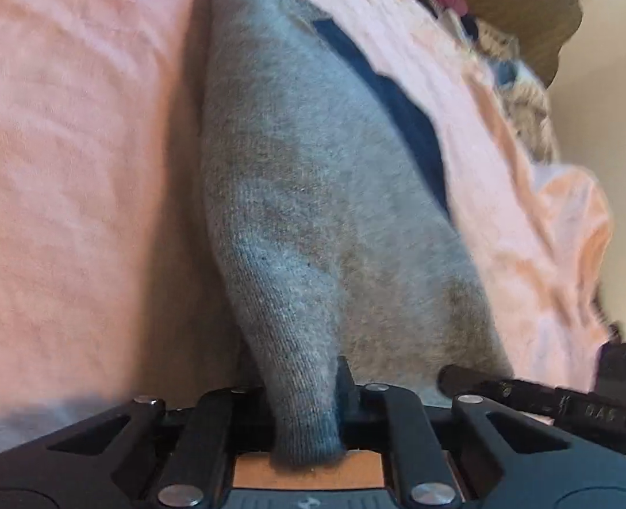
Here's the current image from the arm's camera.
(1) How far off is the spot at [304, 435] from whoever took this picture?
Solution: 9 centimeters.
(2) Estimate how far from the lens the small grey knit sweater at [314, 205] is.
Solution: 15 centimeters.
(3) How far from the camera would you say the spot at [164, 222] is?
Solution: 15 centimeters.
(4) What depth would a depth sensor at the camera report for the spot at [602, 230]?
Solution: 84 centimeters.
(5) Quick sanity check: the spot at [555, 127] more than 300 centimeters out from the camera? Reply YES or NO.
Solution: NO.
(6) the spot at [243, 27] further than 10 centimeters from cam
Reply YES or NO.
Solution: YES.
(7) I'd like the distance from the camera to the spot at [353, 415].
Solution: 10 centimeters.
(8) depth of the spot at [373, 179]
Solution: 20 centimeters.
